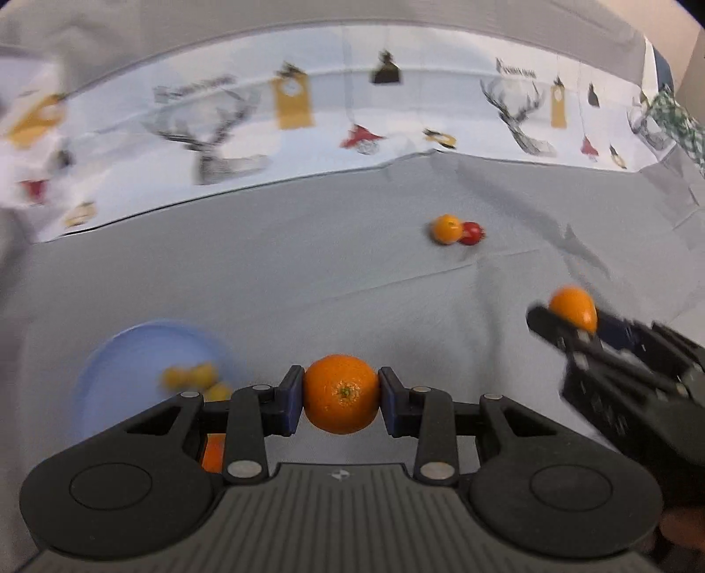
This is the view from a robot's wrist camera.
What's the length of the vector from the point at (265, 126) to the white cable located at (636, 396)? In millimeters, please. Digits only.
Not found
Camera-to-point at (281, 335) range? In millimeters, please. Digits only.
315
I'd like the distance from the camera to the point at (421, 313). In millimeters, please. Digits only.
337
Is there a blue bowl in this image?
Yes
